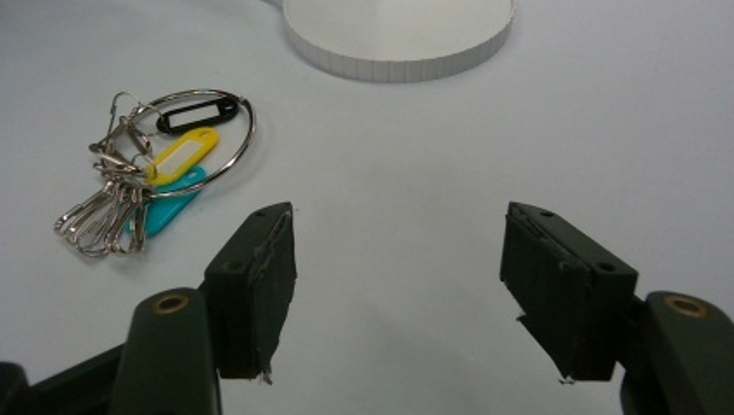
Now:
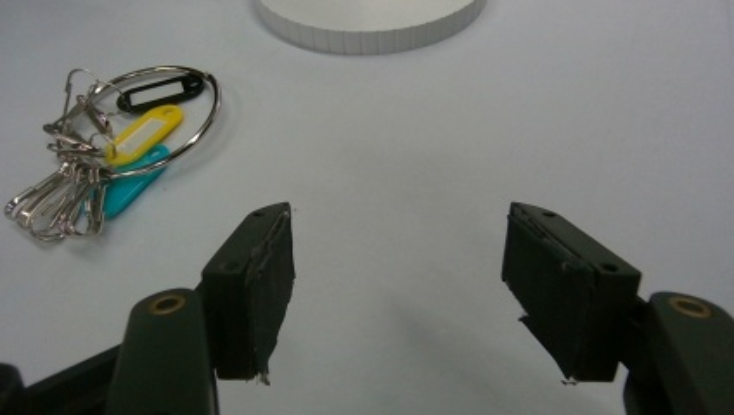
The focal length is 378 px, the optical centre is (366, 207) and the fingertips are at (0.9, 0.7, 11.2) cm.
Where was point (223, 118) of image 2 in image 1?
[257, 143]
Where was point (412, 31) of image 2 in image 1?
[439, 62]
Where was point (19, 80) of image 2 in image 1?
[67, 100]
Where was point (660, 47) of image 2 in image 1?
[683, 76]
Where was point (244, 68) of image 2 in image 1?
[277, 93]
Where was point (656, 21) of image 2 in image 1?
[679, 50]
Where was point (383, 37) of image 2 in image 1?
[411, 66]
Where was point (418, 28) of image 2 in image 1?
[444, 59]
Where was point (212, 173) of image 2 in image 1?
[246, 196]
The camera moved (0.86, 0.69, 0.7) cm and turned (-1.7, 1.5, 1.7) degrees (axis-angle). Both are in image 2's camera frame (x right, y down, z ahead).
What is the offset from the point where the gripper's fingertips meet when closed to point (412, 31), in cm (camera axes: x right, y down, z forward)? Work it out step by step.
Match in image 1: (439, 62)
Lens distortion: small
Corrected for the turn = (439, 62) rotated by (1.7, -1.5, -1.7) degrees = (425, 48)
Disparity in y = 48 − 31 = 17 px
Pixels from centre = 48 − 207 = -159 px
Depth = (focal length × move down − pixels from centre × move ahead) ÷ disparity = (378 × 0.69 − (-159) × 0.7) ÷ 17 = (260.82 − (-111.3)) ÷ 17 = 372.12 ÷ 17 = 21.9 cm
Right of the camera = (x − centre x) × depth ÷ focal length = (412 − 366) × 21.9 ÷ 378 = 2.7 cm
Down from the camera = (y − centre y) × depth ÷ focal length = (31 − 207) × 21.9 ÷ 378 = -10.2 cm
Offset = (right, down, depth) − fingertips = (2.7, -10.2, 21.9) − (0.9, 0.7, 11.2) = (1.8, -10.9, 10.7) cm
Would closing now pinch that exact spot? no
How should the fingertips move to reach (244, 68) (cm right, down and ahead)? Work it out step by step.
Match in image 1: (277, 93)
Lens distortion: small
Corrected for the turn = (277, 93) rotated by (1.7, -1.5, -1.7) degrees = (262, 83)
Disparity in x = 262 − 244 = 18 px
Pixels from centre = 262 − 366 = -104 px
Depth = (focal length × move right − pixels from centre × move ahead) ÷ disparity = (378 × 0.86 − (-104) × 0.7) ÷ 18 = (325.08 − (-72.8)) ÷ 18 = 397.88 ÷ 18 = 22.1 cm
Right of the camera = (x − centre x) × depth ÷ focal length = (244 − 366) × 22.1 ÷ 378 = -7.1 cm
Down from the camera = (y − centre y) × depth ÷ focal length = (68 − 207) × 22.1 ÷ 378 = -8.1 cm
Offset = (right, down, depth) − fingertips = (-7.1, -8.1, 22.1) − (0.9, 0.7, 11.2) = (-8.0, -8.8, 10.9) cm
Would closing now pinch that exact spot? no
